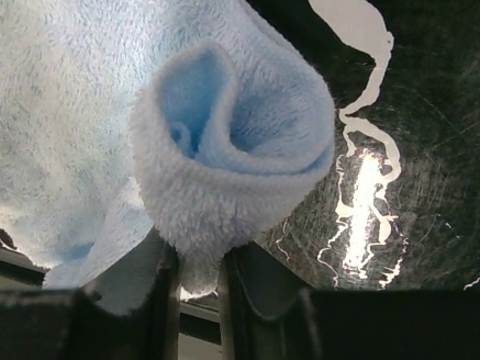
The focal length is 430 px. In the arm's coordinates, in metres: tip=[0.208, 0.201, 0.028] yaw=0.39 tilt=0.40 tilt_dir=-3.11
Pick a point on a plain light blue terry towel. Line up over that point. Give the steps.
Plain light blue terry towel: at (22, 22)
Spot straight below the gripper: (220, 174)
Gap right in the image ≈ -0.058 m
Gap up in the image ≈ 0.058 m
Image right, in the arm's axes = (cos(yaw), sin(yaw)) = (cos(0.39), sin(0.39)) = (0.925, 0.380)
Image up, in the arm's axes = (-sin(yaw), cos(yaw)) = (-0.380, 0.925)
Move = gap right * image right + gap up * image up = -0.058 * (0.925, 0.380) + 0.058 * (-0.380, 0.925) = (-0.076, 0.032) m
Target = tip + move = (0.208, 0.201) + (-0.076, 0.032) = (0.132, 0.233) m
Distance to move = sqrt((-0.076)^2 + 0.032^2) = 0.082 m
Lined up before the move (within 0.02 m)? 0.082 >= 0.02, so no
